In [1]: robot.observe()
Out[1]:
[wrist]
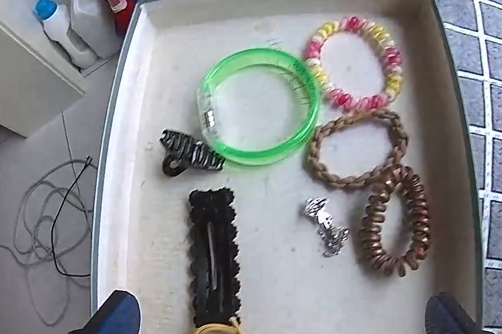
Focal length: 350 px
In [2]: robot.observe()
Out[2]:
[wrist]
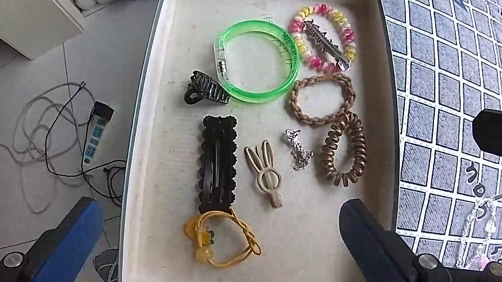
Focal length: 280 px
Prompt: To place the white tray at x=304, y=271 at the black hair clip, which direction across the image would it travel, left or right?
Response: left

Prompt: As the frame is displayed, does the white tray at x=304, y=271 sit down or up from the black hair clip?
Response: down

